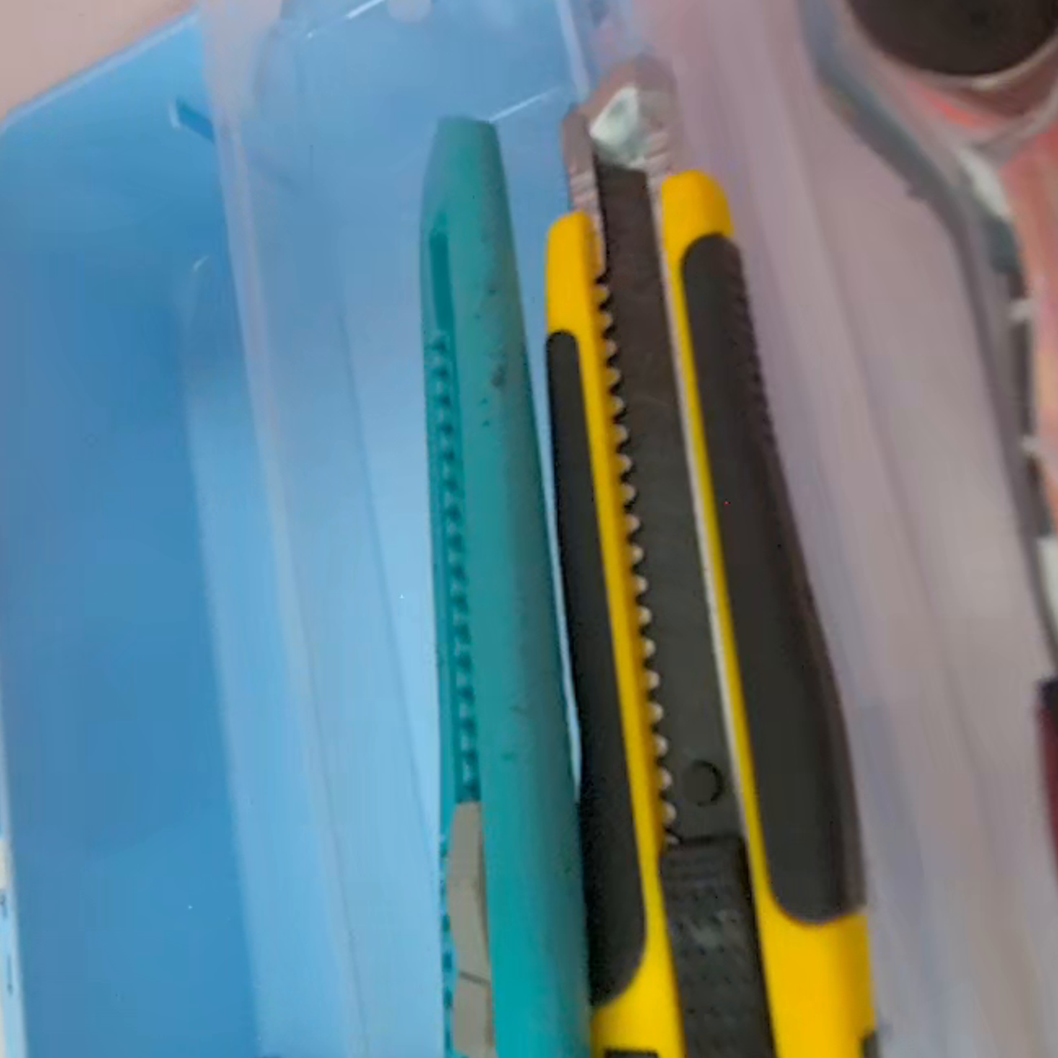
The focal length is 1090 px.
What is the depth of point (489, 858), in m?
0.15
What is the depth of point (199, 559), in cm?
29.4
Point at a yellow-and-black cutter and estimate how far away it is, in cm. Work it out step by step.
Location: (711, 739)
Opposite edges: (574, 697), (833, 682)
Span in pixels = sqrt((833 - 574)^2 + (697 - 682)^2) = 259 px
Real span: about 3.5 cm
Depth = focal length * real span / span in pixels = 1090 * 3.5 / 259 = 14.7 cm
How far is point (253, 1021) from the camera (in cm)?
26.9
